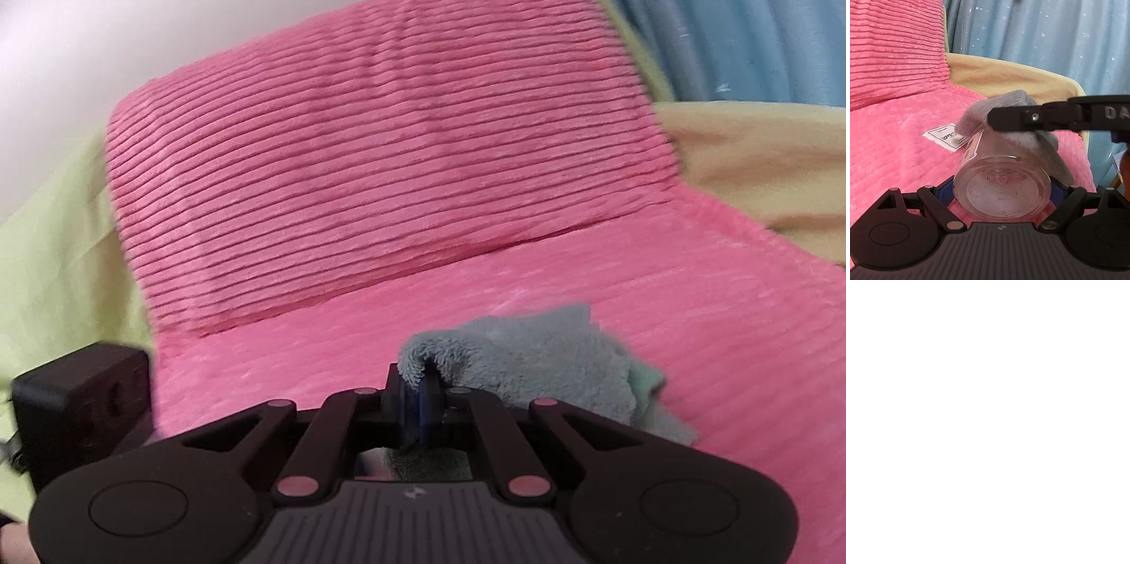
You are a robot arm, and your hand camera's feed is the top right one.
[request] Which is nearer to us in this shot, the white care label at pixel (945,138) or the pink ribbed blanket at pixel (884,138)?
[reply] pink ribbed blanket
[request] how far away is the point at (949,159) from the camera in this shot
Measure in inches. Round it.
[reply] 9
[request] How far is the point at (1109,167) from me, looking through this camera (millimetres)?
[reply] 586
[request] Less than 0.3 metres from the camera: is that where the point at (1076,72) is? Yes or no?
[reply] No
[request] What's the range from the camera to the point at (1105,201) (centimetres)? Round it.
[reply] 6
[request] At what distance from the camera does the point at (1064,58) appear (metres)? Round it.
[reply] 0.54
